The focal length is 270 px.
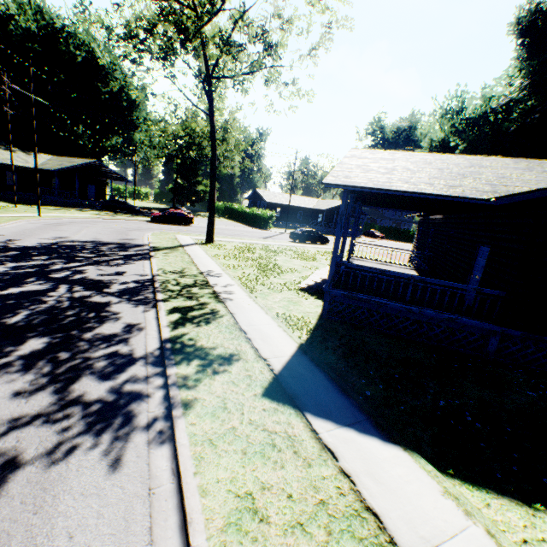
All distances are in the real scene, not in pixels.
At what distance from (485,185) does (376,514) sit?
8.67 meters

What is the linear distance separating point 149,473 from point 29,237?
18.2 meters

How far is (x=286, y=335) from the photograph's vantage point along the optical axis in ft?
25.4

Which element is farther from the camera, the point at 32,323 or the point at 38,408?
the point at 32,323

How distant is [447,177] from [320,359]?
706cm

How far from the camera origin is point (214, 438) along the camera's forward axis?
409 cm

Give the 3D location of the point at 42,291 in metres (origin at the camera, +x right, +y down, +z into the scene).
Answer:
(-7.32, 0.58, 8.66)

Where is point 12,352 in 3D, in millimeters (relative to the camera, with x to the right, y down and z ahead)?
(-5307, 1607, 5559)

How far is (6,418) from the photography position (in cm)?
406

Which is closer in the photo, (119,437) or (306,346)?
(119,437)

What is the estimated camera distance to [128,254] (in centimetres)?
1516

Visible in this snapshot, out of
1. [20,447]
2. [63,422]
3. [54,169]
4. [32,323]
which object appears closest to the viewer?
[20,447]

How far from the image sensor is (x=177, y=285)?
1077cm

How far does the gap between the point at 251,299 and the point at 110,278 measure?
5.71 metres

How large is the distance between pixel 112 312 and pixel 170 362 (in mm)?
3410

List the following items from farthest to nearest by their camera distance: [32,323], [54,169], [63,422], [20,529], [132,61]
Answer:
[54,169]
[132,61]
[32,323]
[63,422]
[20,529]

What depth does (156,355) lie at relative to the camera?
242 inches

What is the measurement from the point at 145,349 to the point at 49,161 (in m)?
46.7

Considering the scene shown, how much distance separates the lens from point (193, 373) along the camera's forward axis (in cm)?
552

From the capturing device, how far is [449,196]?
23.9 feet

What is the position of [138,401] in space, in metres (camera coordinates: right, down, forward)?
(-2.35, 2.22, 4.75)

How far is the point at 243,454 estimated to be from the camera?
3.88 metres

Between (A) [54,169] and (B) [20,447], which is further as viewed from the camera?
(A) [54,169]
